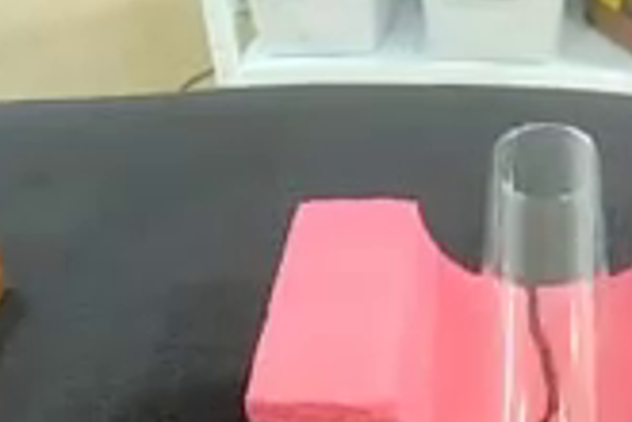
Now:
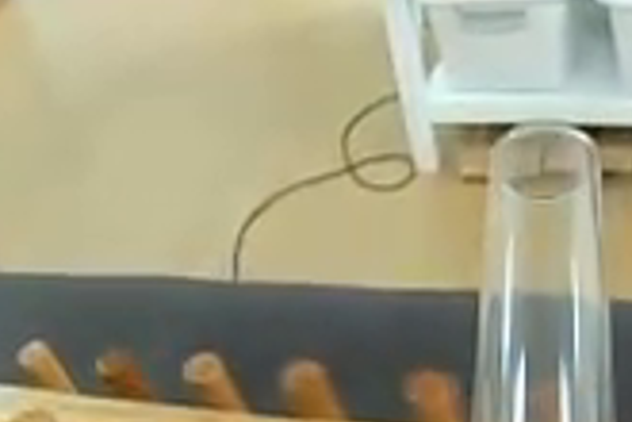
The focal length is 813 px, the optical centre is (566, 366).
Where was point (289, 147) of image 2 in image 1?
hidden
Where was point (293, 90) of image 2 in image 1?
[130, 62]
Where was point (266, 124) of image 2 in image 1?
[99, 95]
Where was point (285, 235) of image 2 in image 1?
hidden
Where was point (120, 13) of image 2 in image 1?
out of view
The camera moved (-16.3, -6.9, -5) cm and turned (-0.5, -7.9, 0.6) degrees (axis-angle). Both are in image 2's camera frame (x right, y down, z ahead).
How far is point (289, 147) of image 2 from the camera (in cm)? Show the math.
Match in image 1: hidden, so can't triangulate
Depth by eye ≈ 177.2 cm
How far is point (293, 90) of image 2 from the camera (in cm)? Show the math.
Match in image 1: (130, 62)
Lens distortion: too large to triangulate
Depth by eye ≈ 195.9 cm
